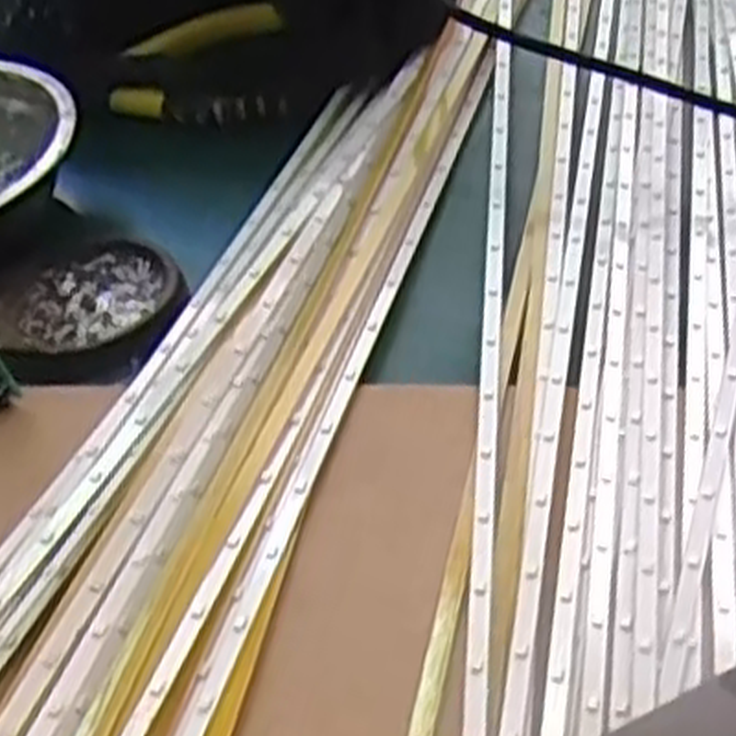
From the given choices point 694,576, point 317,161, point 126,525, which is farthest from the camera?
point 317,161

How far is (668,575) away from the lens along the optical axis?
0.31 meters

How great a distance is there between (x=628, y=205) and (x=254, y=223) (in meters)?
0.14

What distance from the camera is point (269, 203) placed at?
1.515ft

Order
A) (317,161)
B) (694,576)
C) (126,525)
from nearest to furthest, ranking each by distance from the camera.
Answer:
(694,576), (126,525), (317,161)

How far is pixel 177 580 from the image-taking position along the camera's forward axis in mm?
334

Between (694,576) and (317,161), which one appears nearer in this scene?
(694,576)

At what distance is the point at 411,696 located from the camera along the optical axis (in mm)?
300

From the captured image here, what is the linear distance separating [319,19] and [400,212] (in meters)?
0.09

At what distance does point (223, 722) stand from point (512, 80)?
12.63 inches

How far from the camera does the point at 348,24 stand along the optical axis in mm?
480

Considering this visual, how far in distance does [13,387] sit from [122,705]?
139 mm

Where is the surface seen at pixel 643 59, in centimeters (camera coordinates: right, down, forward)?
(12.1, -13.5, 50.4)

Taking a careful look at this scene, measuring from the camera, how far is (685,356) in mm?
379

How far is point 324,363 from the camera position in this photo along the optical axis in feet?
1.28

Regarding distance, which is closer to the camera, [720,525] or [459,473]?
[720,525]

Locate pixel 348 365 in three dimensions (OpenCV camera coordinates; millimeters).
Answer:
(-6, -1, 391)

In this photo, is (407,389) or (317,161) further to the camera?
(317,161)

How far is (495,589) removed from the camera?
1.036 ft

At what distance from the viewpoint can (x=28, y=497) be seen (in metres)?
0.37

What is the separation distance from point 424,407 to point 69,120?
0.20 meters

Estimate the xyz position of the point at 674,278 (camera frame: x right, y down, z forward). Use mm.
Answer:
(108, -31, 401)

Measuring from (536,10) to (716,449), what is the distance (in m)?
0.28
